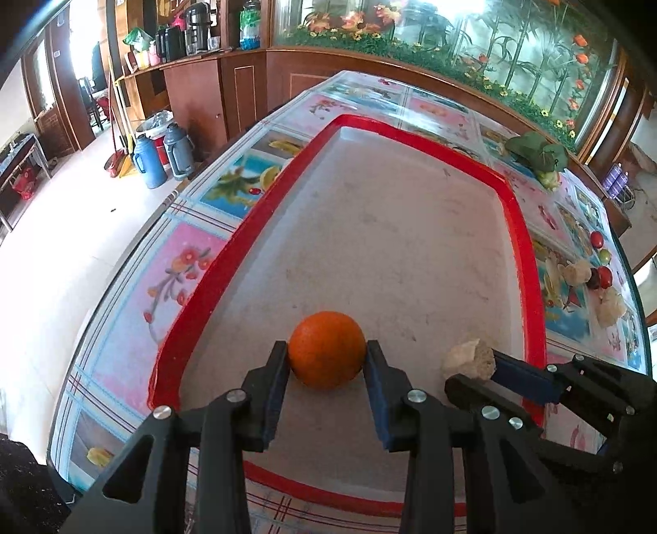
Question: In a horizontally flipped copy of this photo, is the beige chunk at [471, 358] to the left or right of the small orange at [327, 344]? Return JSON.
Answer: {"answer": "left"}

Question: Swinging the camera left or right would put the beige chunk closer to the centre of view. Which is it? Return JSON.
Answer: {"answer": "right"}

